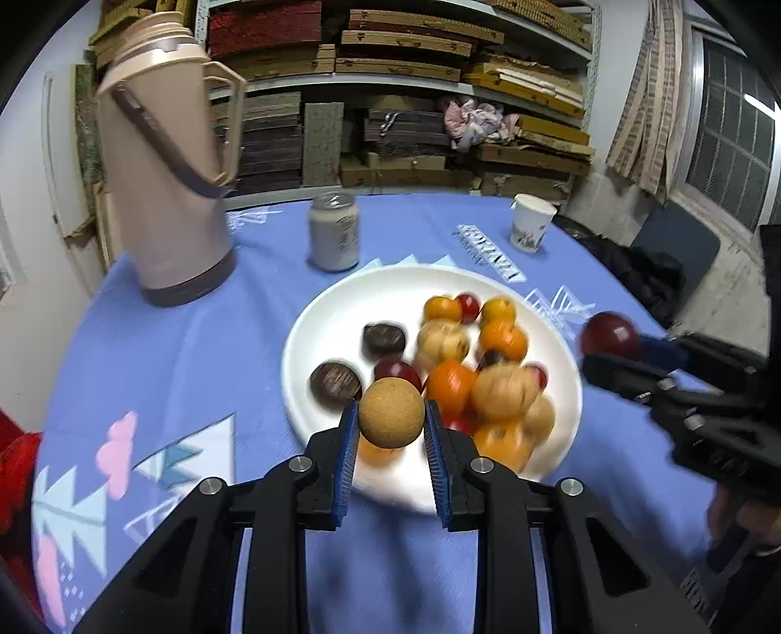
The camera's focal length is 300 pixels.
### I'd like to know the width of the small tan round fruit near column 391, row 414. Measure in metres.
I'd put it at 0.025 m.

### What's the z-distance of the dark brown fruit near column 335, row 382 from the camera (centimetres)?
Maybe 21.7 cm.

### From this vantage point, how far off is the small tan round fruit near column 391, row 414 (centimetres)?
Close to 10.6 cm.

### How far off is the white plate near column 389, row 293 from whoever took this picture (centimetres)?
That's 32.1 cm.

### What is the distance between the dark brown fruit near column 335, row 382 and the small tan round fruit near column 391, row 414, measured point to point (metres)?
Around 0.118 m, point to point.

